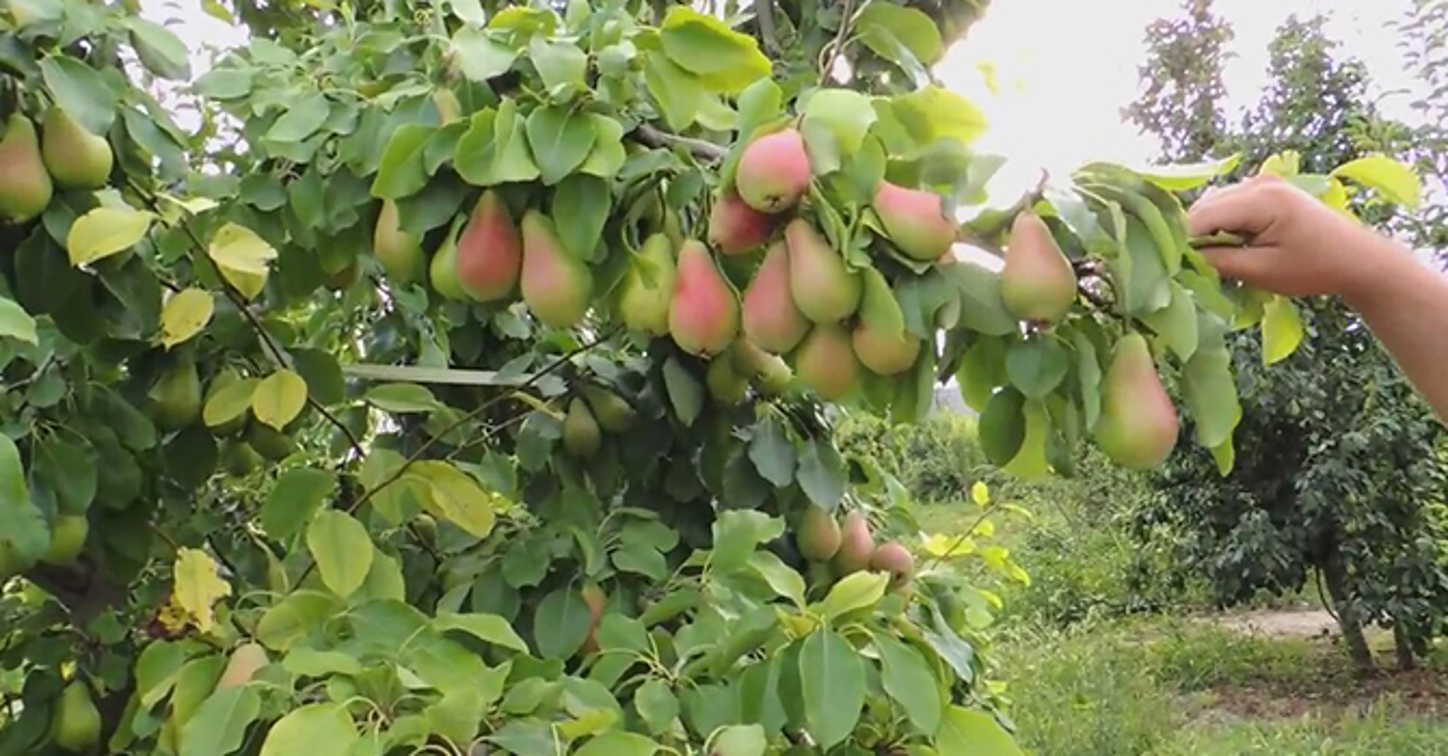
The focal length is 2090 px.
Figure out the length of the cluster of pears seen at (x=850, y=549). I need it in m. 0.11 metres.
Would the yellowing leaf seen at (x=106, y=234) make it through a 0.06 metres-wide passage? Yes.
Which one is farther, camera-wise: the cluster of pears seen at (x=850, y=549) or the yellowing leaf seen at (x=106, y=234)? The cluster of pears.
What's the biggest dimension of the ripe pear seen at (x=1135, y=409) (m)? 0.08 metres.
What's the as-the-crow-flies distance from the yellowing leaf seen at (x=106, y=234) to the ripe pear seen at (x=1135, y=409) (m)? 0.69 metres.
camera to the ripe pear seen at (x=1135, y=409) distance pls
I need it in m. 1.31 metres.
